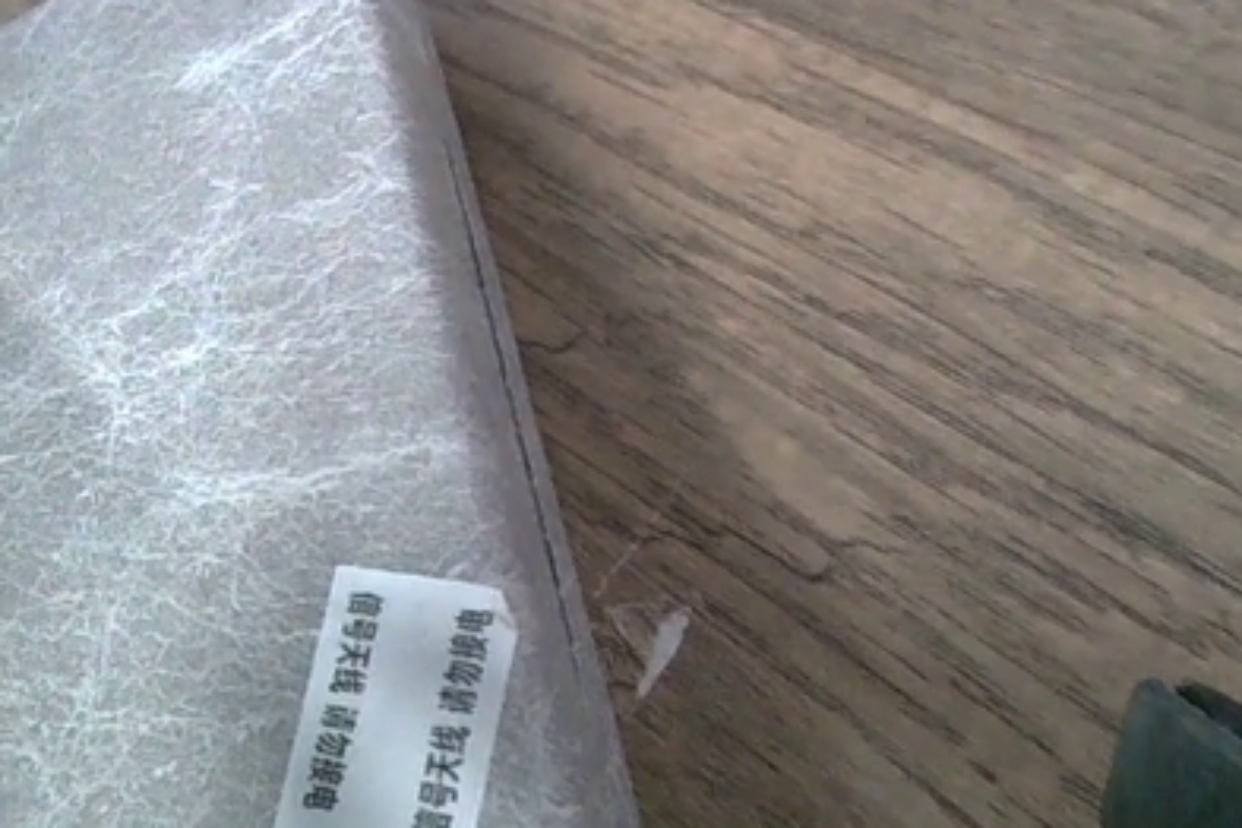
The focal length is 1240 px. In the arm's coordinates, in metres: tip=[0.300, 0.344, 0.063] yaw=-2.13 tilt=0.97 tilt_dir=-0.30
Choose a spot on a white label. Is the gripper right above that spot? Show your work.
White label: pixel (399, 715)
Spot straight below the gripper: (608, 784)
Gap right in the picture ≈ -0.019 m
Gap up in the picture ≈ 0.006 m
Picture right, in the arm's axes = (cos(yaw), sin(yaw)) = (cos(-2.13), sin(-2.13)) = (-0.531, -0.848)
Picture up, in the arm's axes = (-sin(yaw), cos(yaw)) = (0.848, -0.531)
Move = gap right * picture right + gap up * picture up = -0.019 * (-0.531, -0.848) + 0.006 * (0.848, -0.531) = (0.015, 0.013) m
Goal = tip + move = (0.300, 0.344) + (0.015, 0.013) = (0.315, 0.357) m
Distance to move = sqrt(0.015^2 + 0.013^2) = 0.01985 m
Lined up (within 0.02 m)? 0.01985 < 0.02, so yes
